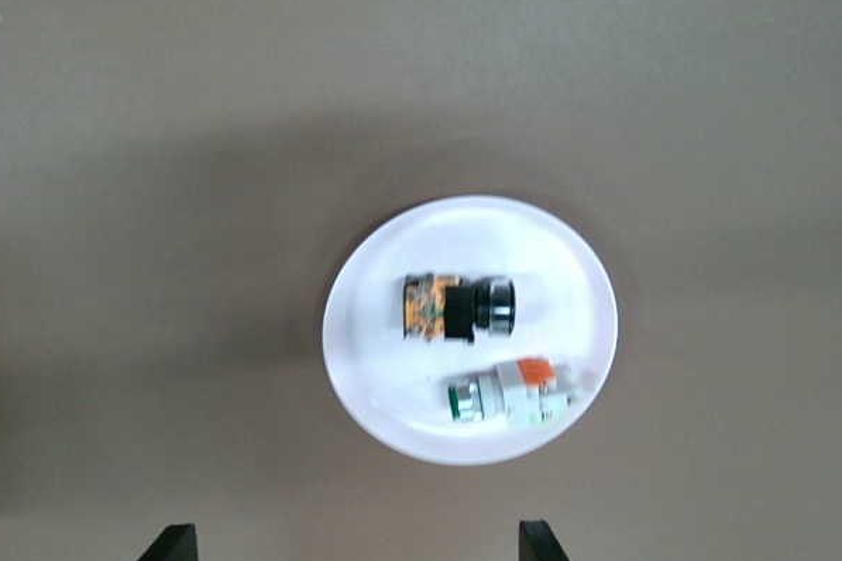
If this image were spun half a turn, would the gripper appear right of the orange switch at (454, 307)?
yes
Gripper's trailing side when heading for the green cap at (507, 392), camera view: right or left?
left
